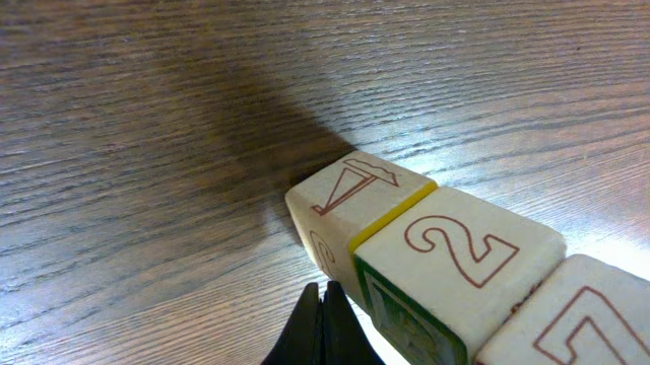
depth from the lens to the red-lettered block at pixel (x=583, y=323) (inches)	2
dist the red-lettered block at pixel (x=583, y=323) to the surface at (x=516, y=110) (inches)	4
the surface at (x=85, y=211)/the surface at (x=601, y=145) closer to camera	surface at (x=85, y=211)
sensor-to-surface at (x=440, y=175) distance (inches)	5
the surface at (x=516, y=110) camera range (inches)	5
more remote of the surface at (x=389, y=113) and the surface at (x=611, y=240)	surface at (x=611, y=240)
